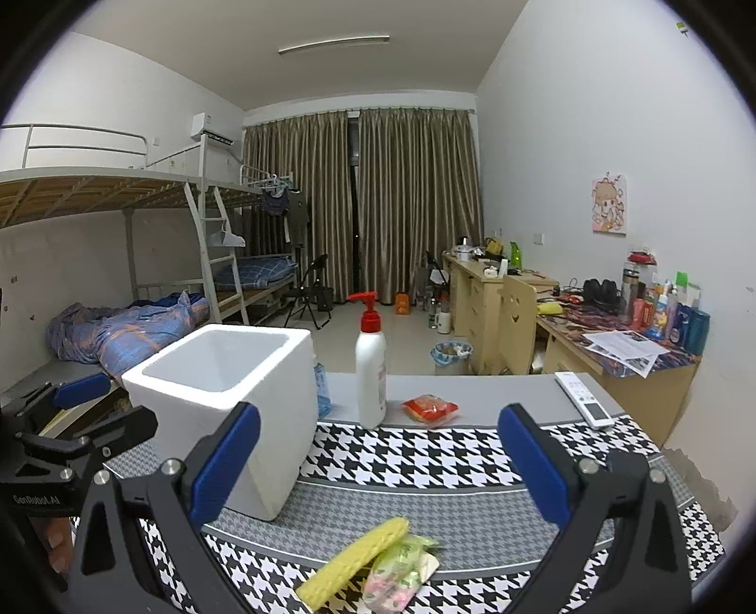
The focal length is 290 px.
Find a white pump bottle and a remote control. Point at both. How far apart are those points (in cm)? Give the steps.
White pump bottle: pixel (371, 364), depth ≈ 38.3 cm
Remote control: pixel (584, 399), depth ≈ 41.0 cm
Difference in the image plane ≈ 38.6 cm
Depth difference = 41.0 - 38.3 = 2.7 cm
Total distance = sqrt(difference in the image plane^2 + depth difference^2) = sqrt(38.6^2 + 2.7^2) = 38.7 cm
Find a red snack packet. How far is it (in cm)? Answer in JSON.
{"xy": [430, 409], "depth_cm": 42.2}
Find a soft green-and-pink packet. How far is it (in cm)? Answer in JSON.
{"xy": [402, 567], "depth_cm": 17.7}
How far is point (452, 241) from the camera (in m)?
3.653
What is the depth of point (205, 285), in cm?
182.3
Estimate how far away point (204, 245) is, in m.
1.614
